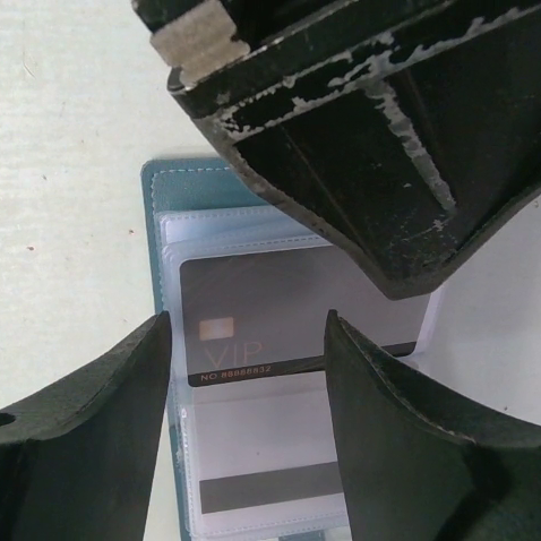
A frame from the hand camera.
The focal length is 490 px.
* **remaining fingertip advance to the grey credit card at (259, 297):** 1.4 centimetres
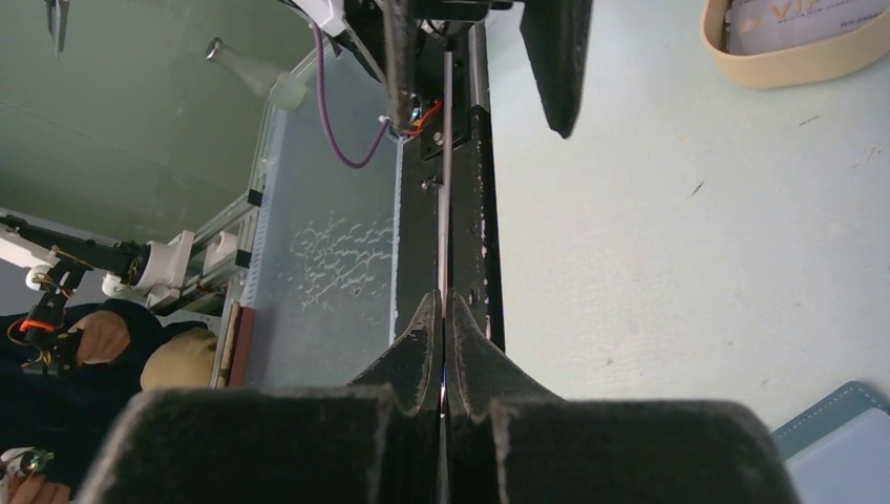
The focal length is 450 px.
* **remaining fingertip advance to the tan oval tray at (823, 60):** 16.3 centimetres
